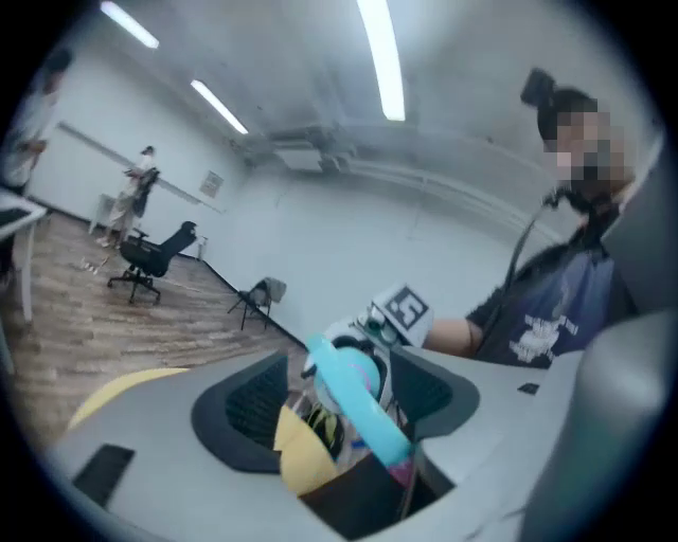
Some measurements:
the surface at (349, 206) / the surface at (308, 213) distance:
0.84 m
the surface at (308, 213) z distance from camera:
3.13 m
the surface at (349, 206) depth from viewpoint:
2.89 m
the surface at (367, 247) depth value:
2.64 m
